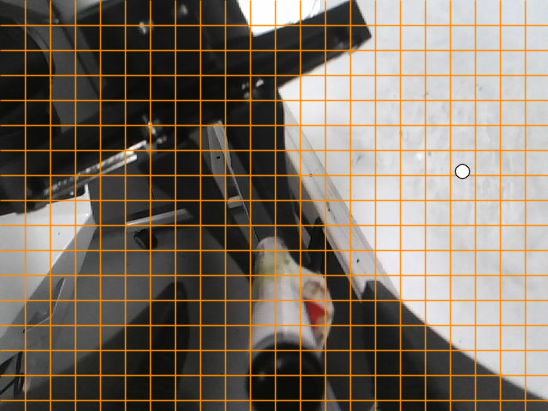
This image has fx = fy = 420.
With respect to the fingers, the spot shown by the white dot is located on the right.
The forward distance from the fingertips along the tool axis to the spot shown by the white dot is 13 centimetres.
